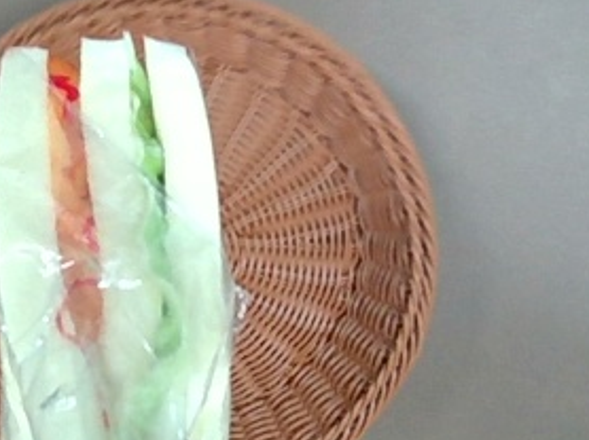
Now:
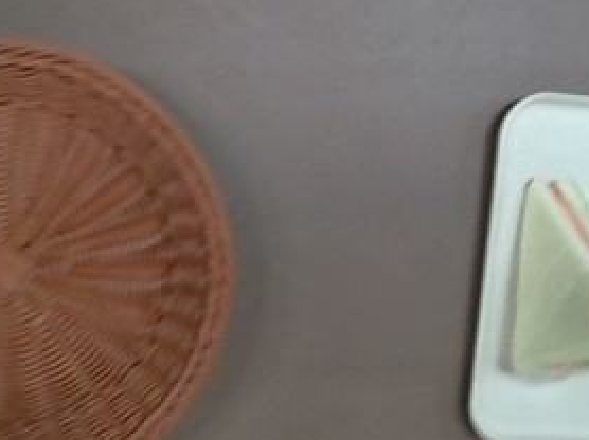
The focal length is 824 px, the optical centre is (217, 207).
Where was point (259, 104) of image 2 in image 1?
[516, 179]
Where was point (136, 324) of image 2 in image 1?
[280, 360]
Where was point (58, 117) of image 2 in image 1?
[293, 108]
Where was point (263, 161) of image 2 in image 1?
[492, 242]
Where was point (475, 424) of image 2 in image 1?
out of view
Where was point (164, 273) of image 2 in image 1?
[333, 319]
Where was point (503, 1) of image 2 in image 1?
out of view
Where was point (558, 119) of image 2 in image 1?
out of view
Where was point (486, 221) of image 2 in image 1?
out of view
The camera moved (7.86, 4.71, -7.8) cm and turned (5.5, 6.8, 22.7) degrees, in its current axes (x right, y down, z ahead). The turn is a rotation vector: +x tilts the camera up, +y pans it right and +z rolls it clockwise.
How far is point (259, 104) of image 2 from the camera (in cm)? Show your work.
Match in image 1: (516, 179)
Lens distortion: small
With the camera's turn undone = (516, 179) rotated by (-5.5, -6.8, -22.7) degrees = (393, 166)
Shift in x = 393 - 259 = 134 px
Pixels from centre = 393 - 217 = 176 px
Depth = (focal length * move right - pixels from centre * move ahead) / shift = (824 * 7.86 - 176 * (-7.8)) / 134 = (6476.64 - (-1372.8)) / 134 = 7849.44 / 134 = 58.6 cm
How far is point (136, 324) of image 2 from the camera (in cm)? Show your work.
Match in image 1: (280, 360)
Lens distortion: small
With the camera's turn undone = (280, 360) rotated by (-5.5, -6.8, -22.7) degrees = (255, 423)
Shift in x = 255 - 136 = 119 px
Pixels from centre = 255 - 217 = 38 px
Depth = (focal length * move right - pixels from centre * move ahead) / shift = (824 * 7.86 - 38 * (-7.8)) / 119 = (6476.64 - (-296.4)) / 119 = 6773.04 / 119 = 56.9 cm
